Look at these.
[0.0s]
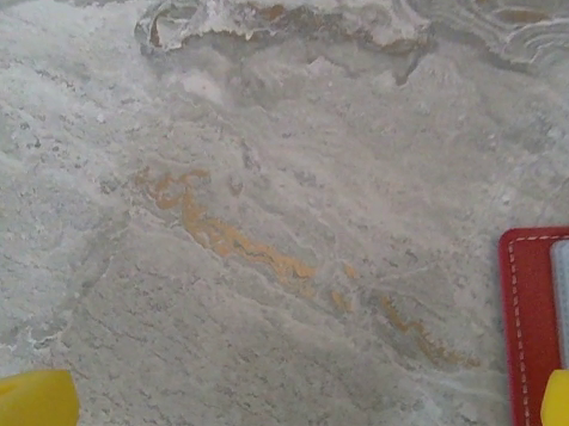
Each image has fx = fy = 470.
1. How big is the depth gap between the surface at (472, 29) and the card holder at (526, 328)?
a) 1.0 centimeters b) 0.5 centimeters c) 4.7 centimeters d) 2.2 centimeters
d) 2.2 centimeters
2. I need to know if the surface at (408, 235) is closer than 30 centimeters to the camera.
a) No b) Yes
b) Yes
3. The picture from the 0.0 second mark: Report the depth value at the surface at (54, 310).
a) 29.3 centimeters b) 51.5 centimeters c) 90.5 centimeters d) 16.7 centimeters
d) 16.7 centimeters
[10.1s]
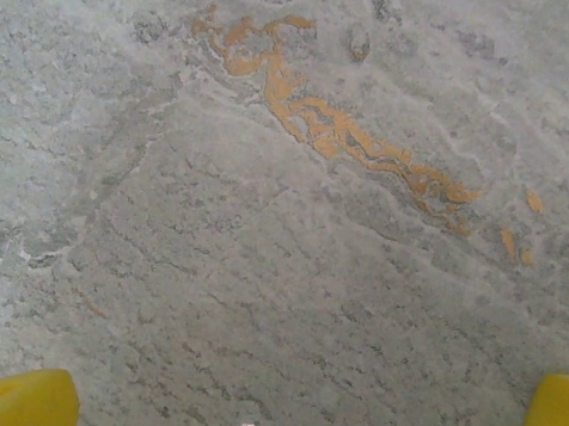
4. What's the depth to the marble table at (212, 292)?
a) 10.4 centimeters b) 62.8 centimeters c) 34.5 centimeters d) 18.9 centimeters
a) 10.4 centimeters
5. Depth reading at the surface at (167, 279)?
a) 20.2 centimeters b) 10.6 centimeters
b) 10.6 centimeters
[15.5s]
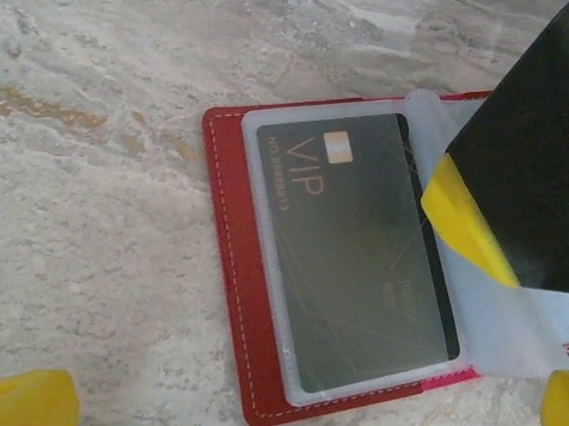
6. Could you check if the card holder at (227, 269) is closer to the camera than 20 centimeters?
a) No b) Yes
b) Yes
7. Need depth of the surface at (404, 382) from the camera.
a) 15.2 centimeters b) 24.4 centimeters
a) 15.2 centimeters
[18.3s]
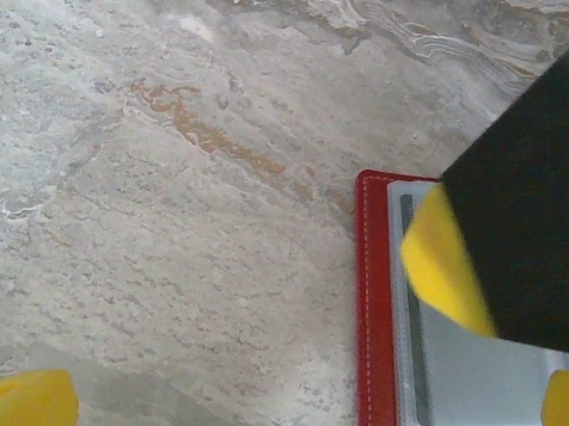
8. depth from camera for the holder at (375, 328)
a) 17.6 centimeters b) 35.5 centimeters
a) 17.6 centimeters
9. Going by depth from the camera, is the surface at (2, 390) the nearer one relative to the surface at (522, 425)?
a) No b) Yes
b) Yes
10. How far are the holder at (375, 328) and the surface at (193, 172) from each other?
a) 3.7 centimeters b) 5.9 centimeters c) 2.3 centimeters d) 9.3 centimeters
d) 9.3 centimeters
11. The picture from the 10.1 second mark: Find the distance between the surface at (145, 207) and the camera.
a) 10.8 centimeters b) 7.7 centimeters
a) 10.8 centimeters
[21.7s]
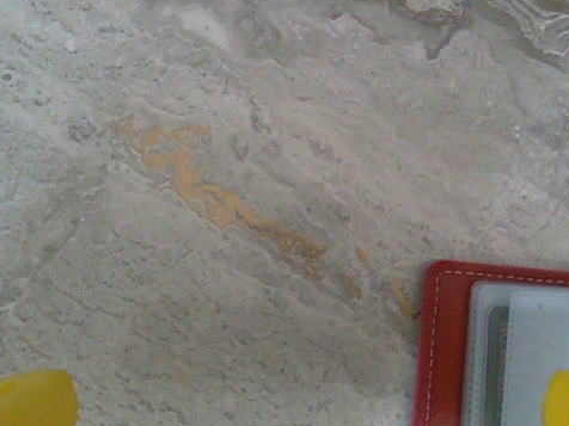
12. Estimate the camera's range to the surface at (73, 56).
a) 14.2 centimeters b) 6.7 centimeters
a) 14.2 centimeters
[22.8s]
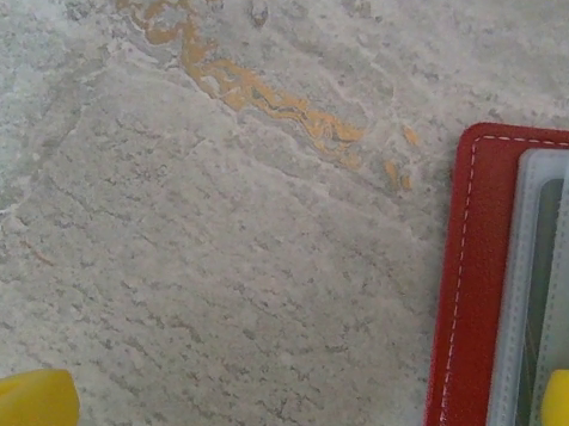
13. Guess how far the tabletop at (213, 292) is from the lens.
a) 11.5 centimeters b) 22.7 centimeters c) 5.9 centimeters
a) 11.5 centimeters
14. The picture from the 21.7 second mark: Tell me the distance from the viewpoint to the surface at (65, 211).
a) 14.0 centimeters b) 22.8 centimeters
a) 14.0 centimeters
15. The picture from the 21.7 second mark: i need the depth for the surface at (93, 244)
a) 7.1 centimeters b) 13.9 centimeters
b) 13.9 centimeters
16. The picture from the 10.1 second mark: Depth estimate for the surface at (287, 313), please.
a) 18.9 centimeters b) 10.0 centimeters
b) 10.0 centimeters
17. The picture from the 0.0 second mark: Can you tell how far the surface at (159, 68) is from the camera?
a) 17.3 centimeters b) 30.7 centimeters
a) 17.3 centimeters
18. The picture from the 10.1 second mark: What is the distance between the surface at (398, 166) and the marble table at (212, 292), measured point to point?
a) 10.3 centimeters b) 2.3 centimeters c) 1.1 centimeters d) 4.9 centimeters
d) 4.9 centimeters
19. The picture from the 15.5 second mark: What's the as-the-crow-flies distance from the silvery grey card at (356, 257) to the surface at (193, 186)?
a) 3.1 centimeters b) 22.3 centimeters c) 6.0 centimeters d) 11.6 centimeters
c) 6.0 centimeters
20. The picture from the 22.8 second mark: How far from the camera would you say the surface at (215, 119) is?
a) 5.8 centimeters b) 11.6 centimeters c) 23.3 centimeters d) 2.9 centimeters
b) 11.6 centimeters
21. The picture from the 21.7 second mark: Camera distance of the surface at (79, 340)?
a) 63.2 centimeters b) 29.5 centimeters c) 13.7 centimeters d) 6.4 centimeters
c) 13.7 centimeters
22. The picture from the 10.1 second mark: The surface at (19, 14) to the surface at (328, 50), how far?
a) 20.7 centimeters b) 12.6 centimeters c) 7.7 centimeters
c) 7.7 centimeters
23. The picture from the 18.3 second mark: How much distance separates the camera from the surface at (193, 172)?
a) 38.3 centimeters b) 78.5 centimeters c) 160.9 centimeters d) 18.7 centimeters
d) 18.7 centimeters
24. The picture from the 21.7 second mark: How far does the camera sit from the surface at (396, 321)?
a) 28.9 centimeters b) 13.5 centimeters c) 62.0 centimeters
b) 13.5 centimeters
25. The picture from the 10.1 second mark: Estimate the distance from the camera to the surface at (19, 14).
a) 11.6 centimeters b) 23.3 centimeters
a) 11.6 centimeters
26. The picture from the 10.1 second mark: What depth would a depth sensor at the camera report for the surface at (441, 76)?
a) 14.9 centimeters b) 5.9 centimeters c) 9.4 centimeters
c) 9.4 centimeters
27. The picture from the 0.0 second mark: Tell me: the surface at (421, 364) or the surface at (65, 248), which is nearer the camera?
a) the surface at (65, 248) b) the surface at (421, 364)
b) the surface at (421, 364)
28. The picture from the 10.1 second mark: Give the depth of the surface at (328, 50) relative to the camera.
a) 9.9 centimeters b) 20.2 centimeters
a) 9.9 centimeters
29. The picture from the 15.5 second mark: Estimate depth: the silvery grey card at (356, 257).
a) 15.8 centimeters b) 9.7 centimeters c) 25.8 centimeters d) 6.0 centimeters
a) 15.8 centimeters
